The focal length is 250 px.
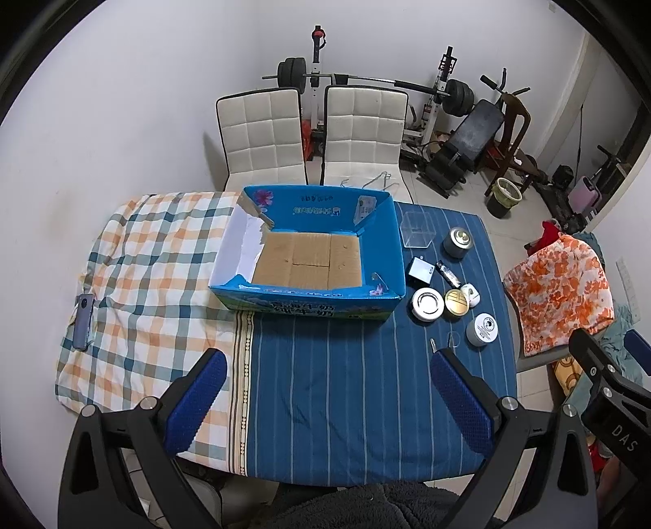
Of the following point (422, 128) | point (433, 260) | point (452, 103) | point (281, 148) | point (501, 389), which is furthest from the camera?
point (422, 128)

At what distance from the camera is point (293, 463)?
0.356m

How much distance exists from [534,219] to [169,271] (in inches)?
103.91

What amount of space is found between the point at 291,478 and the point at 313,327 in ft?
0.981

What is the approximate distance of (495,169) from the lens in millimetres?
1815

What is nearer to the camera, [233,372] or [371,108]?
[233,372]

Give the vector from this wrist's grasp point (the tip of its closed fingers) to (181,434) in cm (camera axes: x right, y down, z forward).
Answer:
(-5.3, 2.3, -6.3)

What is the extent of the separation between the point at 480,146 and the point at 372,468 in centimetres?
200.9

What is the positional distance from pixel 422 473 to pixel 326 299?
38.4 centimetres

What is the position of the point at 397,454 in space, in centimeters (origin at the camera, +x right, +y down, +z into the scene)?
(13.0, 32.2, 36.3)

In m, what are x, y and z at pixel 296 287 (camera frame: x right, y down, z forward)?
(-0.063, 0.020, 0.516)

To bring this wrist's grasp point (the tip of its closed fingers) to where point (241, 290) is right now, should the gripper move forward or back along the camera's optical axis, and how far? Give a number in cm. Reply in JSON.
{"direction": "forward", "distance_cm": 26.7}

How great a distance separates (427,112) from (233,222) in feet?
6.550

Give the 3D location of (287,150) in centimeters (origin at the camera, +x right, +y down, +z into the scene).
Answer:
(-18.8, -62.4, 110.7)

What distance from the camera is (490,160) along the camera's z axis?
5.658 ft

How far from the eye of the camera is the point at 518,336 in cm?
75.7

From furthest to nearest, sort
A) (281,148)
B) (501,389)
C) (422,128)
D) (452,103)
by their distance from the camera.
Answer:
(422,128) → (452,103) → (281,148) → (501,389)

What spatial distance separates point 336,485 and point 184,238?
2.160 feet

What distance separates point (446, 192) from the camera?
170.0 centimetres

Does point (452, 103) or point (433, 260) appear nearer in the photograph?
point (433, 260)

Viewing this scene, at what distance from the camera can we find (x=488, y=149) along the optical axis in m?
1.600

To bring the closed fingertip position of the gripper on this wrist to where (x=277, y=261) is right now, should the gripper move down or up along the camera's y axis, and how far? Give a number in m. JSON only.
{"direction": "up", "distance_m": 0.072}

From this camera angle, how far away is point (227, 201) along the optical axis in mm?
636

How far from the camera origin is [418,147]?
6.226 feet

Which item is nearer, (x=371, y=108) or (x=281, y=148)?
(x=371, y=108)

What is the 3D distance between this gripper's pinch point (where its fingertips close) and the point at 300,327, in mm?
358

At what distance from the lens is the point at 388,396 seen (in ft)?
1.371
